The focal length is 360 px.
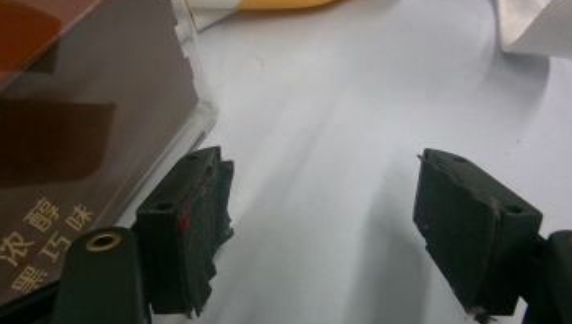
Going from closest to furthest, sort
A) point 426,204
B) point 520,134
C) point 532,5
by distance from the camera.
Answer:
point 426,204, point 520,134, point 532,5

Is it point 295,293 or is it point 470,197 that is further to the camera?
point 295,293

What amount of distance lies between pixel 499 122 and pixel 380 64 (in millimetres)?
53

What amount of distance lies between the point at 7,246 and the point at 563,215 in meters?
0.157

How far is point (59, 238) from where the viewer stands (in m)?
0.090

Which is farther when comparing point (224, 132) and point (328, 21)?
point (328, 21)

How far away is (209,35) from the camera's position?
0.166 m

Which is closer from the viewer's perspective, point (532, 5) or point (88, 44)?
point (88, 44)

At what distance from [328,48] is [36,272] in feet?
0.439

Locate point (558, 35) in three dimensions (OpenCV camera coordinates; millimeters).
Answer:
(95, -44, 121)

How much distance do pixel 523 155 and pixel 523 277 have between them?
0.265 feet

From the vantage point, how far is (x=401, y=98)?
14.2cm

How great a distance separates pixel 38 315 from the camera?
56 mm

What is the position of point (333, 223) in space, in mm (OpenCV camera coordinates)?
(15, 20, 115)

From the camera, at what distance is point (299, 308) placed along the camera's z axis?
0.101 meters

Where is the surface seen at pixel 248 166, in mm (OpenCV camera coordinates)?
(-13, 2, 127)

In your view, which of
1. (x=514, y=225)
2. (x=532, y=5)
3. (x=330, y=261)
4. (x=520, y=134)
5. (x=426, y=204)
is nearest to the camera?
(x=514, y=225)

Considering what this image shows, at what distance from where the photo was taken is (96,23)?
0.081 meters

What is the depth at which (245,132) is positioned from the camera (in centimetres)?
13.5

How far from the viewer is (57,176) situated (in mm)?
84

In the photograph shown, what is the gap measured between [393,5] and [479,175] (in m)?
0.128

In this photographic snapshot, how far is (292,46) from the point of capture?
16.0cm

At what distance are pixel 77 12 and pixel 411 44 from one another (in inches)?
5.22
